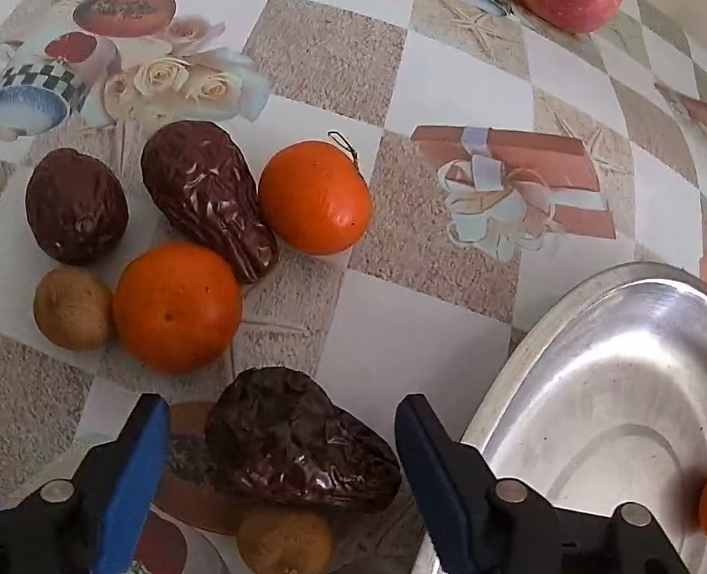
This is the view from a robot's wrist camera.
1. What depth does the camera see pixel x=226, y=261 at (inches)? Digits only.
4.7
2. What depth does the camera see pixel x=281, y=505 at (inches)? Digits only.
4.1
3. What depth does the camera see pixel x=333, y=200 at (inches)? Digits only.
4.8
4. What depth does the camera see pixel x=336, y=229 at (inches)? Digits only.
4.9
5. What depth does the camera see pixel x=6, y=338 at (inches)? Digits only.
4.4
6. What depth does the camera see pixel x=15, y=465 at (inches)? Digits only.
4.0
